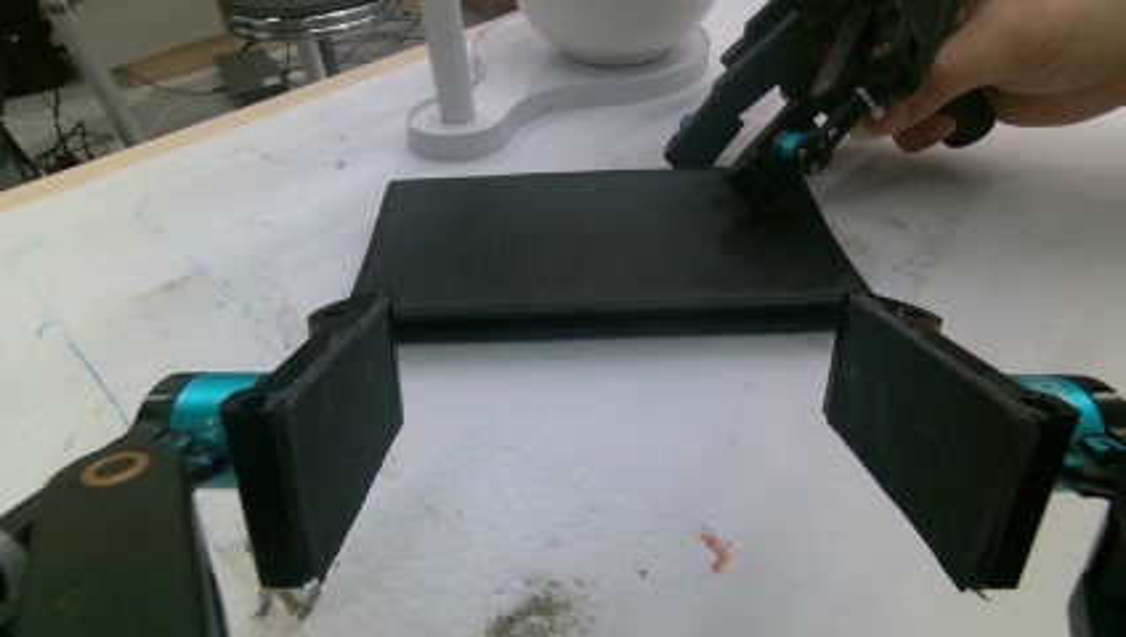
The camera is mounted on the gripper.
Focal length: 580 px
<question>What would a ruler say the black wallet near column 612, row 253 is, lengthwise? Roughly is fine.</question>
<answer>At its longest, the black wallet near column 612, row 253 measures roughly 19 centimetres.</answer>
